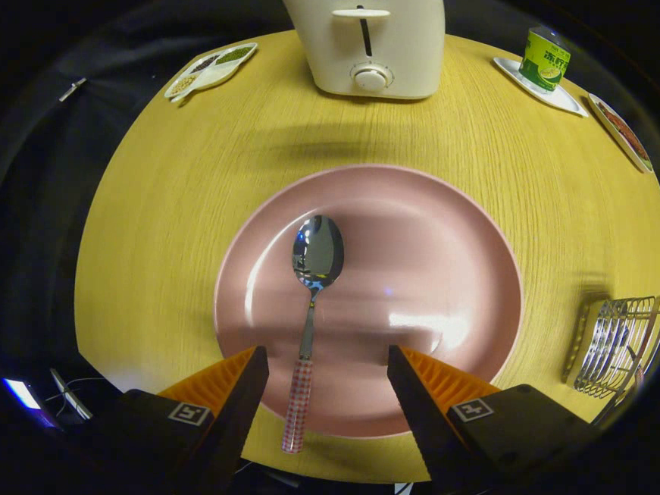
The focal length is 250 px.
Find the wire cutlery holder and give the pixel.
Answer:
[618,346]

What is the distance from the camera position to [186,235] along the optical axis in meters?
0.209

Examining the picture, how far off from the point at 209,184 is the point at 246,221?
9.6cm

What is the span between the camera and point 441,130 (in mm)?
185

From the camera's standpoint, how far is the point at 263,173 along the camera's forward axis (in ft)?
0.678

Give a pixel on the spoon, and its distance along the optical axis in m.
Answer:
(309, 331), 0.159 m

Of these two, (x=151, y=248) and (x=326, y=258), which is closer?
(x=326, y=258)

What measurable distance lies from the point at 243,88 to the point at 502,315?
1.315ft

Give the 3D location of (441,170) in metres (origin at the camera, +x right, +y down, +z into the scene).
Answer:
(0.089, -0.072, 0.177)

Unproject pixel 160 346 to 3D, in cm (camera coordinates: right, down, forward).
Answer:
(-17.6, 11.5, 19.3)

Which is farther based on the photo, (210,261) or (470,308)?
(210,261)

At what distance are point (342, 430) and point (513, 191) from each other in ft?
0.808

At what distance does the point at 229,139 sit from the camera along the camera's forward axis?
22.8 centimetres

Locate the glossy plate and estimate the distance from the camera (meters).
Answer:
(444, 233), 0.161 meters

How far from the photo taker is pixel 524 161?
0.534 ft

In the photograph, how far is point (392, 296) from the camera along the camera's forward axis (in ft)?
0.529

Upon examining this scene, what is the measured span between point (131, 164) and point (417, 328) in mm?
432

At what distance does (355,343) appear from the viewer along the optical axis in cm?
15.9

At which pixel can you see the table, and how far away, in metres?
[179,202], 0.221 metres

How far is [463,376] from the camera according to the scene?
0.299 feet

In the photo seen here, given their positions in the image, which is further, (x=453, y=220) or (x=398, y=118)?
(x=398, y=118)
